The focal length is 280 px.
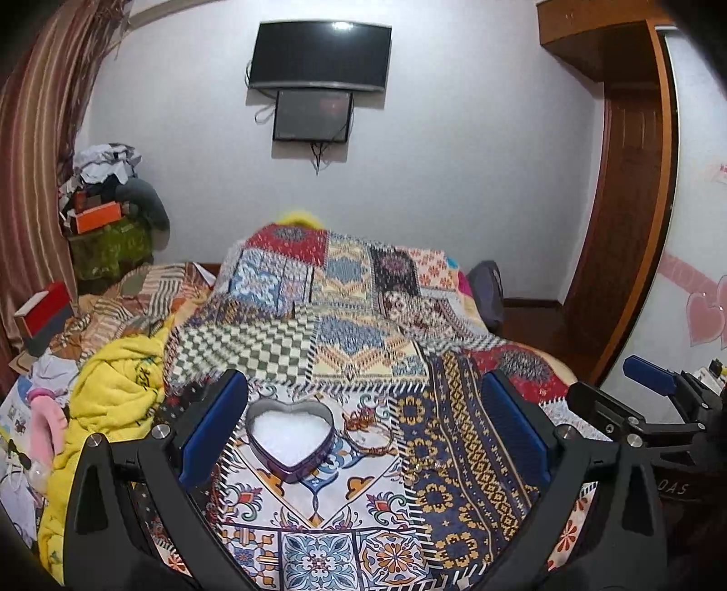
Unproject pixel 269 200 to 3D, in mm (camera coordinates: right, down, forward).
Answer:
(-535, -517, 1439)

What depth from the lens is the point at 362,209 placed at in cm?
152.6

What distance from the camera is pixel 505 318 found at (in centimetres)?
179.0

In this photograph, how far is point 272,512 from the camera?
0.628 ft

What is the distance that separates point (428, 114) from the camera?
1.294m

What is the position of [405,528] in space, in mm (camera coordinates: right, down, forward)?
(38, 224, 193)

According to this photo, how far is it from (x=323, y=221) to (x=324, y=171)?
0.284 metres

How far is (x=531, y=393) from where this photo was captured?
1.096 ft

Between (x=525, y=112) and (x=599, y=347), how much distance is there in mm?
1648

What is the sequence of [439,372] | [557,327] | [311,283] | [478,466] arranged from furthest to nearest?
[557,327] → [311,283] → [439,372] → [478,466]

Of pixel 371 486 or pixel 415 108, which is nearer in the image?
pixel 371 486

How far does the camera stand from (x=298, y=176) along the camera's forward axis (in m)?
1.399

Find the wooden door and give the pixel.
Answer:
[626,218]

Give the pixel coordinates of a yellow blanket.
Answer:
[113,396]

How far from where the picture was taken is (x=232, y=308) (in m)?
0.577

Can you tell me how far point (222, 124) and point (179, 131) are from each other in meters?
0.292

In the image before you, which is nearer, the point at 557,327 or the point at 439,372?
the point at 439,372

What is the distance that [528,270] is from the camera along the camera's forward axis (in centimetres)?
182.4

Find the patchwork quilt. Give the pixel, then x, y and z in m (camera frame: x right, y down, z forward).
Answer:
(458, 459), at (0.114, 0.202, 0.282)

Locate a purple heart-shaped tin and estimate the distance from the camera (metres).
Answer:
[289,438], 0.261 metres

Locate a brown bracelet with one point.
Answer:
(369, 432)

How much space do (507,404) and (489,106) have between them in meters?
1.801
